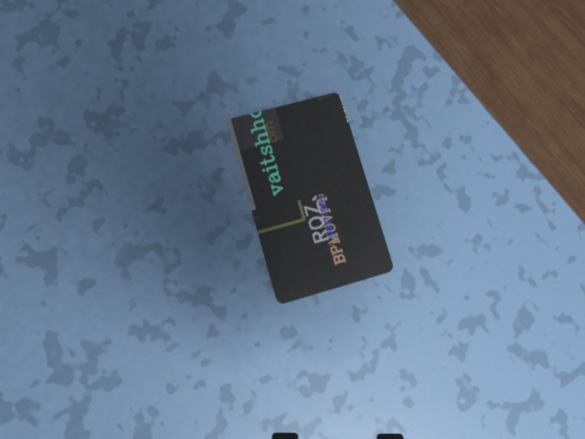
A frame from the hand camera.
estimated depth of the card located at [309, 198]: 188 millimetres
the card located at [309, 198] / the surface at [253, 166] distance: 29 millimetres
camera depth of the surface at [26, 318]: 175 millimetres
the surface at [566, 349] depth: 188 millimetres
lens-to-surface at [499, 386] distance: 184 millimetres
